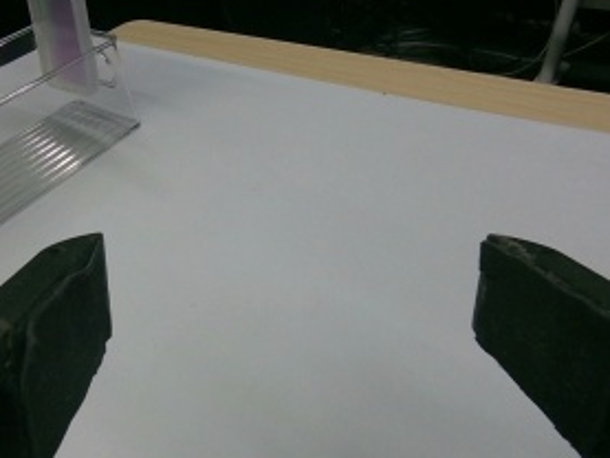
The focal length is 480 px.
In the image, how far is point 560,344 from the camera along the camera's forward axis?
0.079 metres

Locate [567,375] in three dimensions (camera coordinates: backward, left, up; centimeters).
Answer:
(-7.7, -4.0, -2.2)

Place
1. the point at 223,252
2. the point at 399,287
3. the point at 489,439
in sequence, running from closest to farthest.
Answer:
the point at 489,439, the point at 399,287, the point at 223,252

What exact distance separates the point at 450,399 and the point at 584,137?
0.212m

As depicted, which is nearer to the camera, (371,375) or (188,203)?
(371,375)

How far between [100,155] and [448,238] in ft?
0.832

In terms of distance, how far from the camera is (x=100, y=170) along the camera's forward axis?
33.6 centimetres

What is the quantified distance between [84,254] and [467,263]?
215mm

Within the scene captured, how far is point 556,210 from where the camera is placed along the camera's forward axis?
0.281 m

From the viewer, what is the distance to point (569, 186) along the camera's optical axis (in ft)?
0.965

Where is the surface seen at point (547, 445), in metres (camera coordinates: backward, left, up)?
(-0.190, -0.090, -0.082)

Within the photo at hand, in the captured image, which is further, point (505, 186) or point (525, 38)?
point (525, 38)

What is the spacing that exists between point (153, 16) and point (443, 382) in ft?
4.914

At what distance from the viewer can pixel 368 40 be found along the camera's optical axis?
1838mm

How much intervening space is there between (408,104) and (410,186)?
0.097 metres

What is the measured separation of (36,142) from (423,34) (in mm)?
1753

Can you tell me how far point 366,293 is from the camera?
0.246m

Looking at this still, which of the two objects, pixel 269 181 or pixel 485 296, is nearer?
pixel 485 296

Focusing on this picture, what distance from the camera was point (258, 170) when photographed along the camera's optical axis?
0.324 metres

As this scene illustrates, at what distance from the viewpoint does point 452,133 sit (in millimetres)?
340

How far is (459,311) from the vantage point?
23.5 centimetres

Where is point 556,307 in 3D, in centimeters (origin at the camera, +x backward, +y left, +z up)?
(-7.9, -3.9, -1.2)

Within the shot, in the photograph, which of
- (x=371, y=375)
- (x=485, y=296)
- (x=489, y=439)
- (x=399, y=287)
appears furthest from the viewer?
(x=399, y=287)
